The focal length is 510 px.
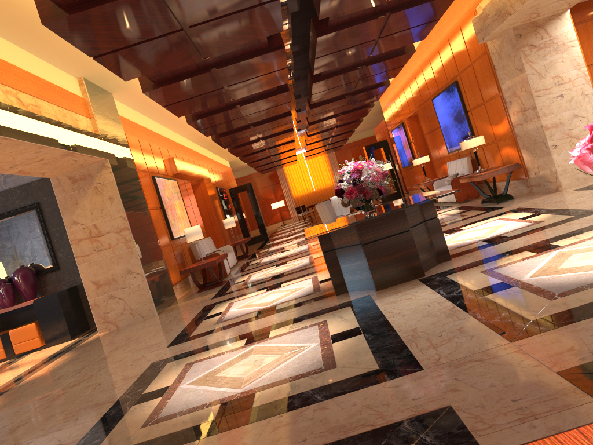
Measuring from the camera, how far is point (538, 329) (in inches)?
115

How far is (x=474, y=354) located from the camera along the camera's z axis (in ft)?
9.35

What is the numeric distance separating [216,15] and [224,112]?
4.84 meters

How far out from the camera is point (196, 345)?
17.5 feet

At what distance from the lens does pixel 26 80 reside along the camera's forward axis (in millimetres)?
6671

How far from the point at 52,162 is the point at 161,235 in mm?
3256

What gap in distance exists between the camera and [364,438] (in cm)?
230

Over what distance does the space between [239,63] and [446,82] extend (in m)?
6.13

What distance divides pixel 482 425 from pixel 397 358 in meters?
1.05

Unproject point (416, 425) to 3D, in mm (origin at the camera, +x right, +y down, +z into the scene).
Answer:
(530, 989, 2276)

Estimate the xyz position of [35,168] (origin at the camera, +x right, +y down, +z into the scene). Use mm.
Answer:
(-3853, -488, 7579)

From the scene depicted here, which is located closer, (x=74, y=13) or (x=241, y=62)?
(x=74, y=13)

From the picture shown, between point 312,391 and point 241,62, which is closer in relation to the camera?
point 312,391

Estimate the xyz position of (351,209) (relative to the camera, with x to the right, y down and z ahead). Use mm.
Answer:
(1355, 186, 12708)

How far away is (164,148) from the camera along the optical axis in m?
13.2

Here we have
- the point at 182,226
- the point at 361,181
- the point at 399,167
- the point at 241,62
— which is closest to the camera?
the point at 361,181

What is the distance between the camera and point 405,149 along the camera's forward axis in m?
17.6

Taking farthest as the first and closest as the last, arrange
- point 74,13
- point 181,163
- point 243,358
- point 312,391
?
point 181,163, point 74,13, point 243,358, point 312,391

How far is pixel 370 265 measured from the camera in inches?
204

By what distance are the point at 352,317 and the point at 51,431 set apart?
253cm

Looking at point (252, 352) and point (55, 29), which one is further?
point (55, 29)

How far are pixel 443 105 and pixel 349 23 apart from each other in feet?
18.5

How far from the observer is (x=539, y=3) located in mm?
7145
